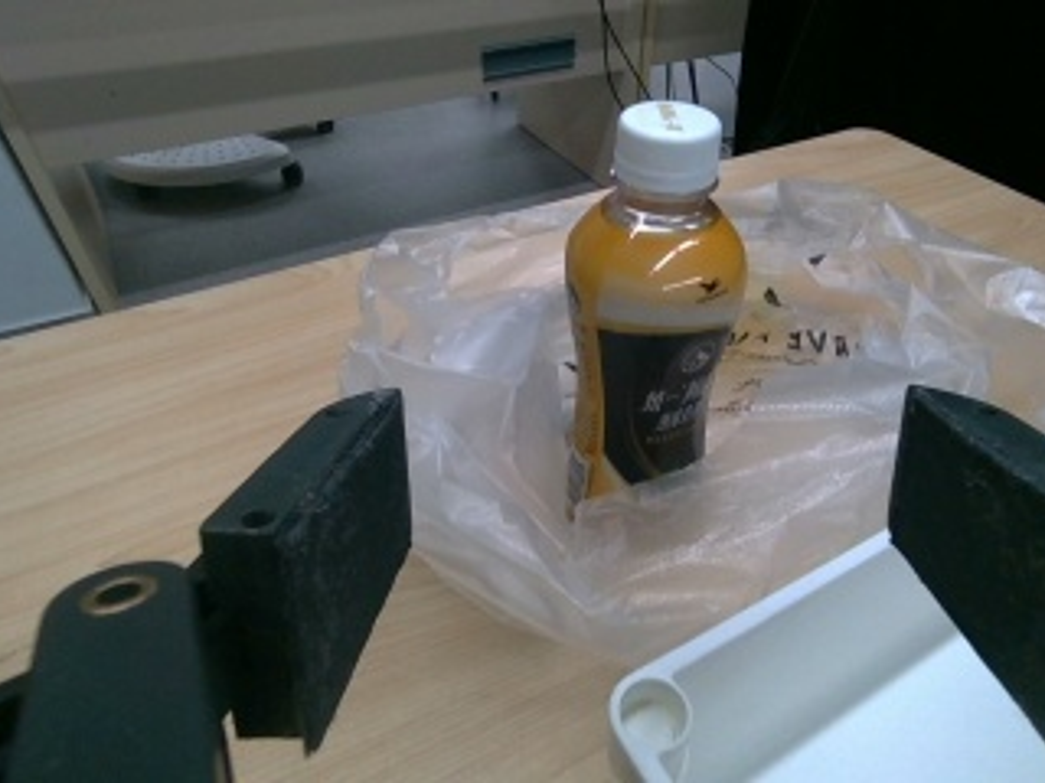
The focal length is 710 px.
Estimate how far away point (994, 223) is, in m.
0.515
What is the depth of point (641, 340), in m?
0.218
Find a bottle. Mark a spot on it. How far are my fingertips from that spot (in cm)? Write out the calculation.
Where the fingertips would meet: at (639, 438), depth ≈ 11.4 cm
Bottle: at (658, 308), depth ≈ 21.0 cm
Ahead = object depth − fingertip depth = 21.0 − 11.4 = 9.6 cm
Right of the fingertips ≈ 1.4 cm
Down from the fingertips ≈ -3.2 cm
Distance = √(ahead² + right² + down²) = √(9.6² + 1.4² + (-3.2)²) = 10.2 cm
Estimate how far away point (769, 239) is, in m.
0.340
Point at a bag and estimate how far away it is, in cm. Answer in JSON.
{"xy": [896, 308], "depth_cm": 35.0}
